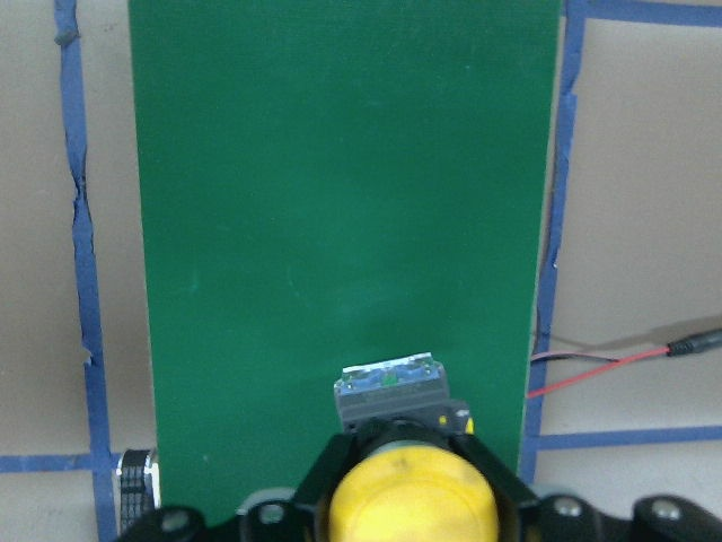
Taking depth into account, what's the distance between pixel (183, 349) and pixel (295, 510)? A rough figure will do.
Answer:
Around 103mm.
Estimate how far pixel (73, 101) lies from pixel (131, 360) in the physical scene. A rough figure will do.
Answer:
Around 128mm.
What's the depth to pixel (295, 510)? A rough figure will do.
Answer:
Looks like 110mm.
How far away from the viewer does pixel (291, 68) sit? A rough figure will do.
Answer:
Somewhere near 181mm.
